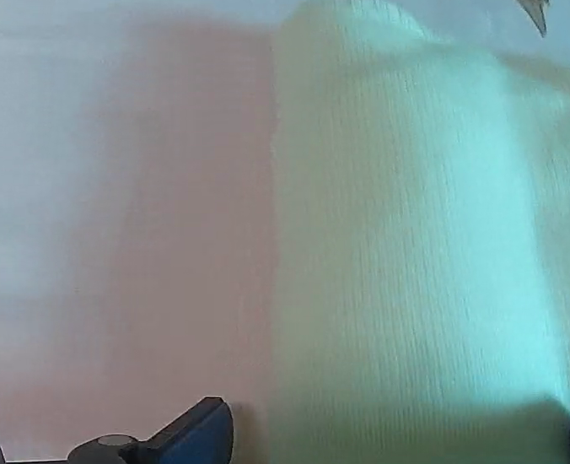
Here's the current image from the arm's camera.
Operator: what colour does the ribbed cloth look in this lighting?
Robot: It looks pale green, shifting to a bright mint or aqua toward the right.
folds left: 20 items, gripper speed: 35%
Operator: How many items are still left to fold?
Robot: There are 20 items left to fold.
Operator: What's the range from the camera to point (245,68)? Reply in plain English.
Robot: In this image, the depth of point (245,68) is roughly 25.3 centimetres.
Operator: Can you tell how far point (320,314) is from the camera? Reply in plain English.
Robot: Looking through the camera, point (320,314) is about 15.1 centimetres away.
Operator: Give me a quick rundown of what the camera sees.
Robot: A ribbed piece of fabric lies on a pale, smooth surface, filling most of the right side of the view. Part of a dark gripper shows at the bottom edge, and a small pointed object pokes in at the top right corner.
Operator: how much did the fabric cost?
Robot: Can't tell from the photo.
